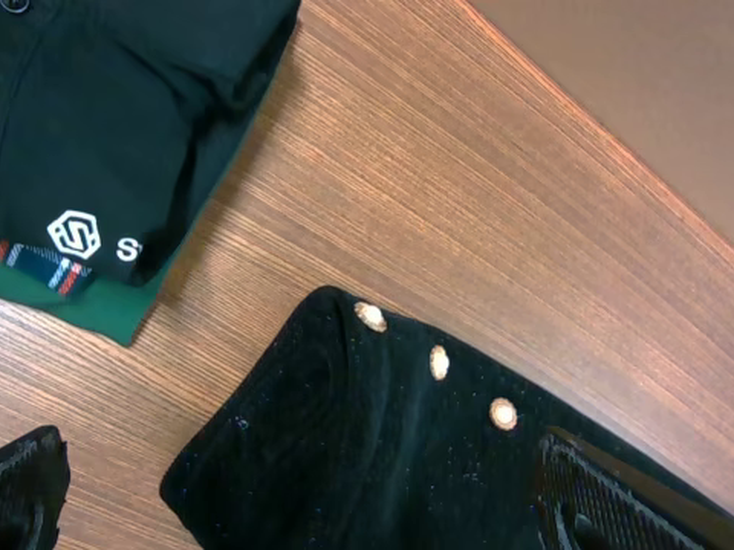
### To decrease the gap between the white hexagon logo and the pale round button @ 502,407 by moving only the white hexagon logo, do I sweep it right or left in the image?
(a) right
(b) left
(a) right

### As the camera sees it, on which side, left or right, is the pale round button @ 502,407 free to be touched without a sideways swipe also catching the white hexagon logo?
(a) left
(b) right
(b) right

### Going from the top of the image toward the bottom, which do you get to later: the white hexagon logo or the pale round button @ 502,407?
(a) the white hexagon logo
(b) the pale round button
(b) the pale round button

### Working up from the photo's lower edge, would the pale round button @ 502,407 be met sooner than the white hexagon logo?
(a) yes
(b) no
(a) yes

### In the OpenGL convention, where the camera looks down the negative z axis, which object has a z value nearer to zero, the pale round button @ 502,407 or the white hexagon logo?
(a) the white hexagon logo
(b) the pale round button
(a) the white hexagon logo

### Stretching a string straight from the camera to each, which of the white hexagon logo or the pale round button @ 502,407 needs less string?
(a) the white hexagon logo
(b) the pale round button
(a) the white hexagon logo

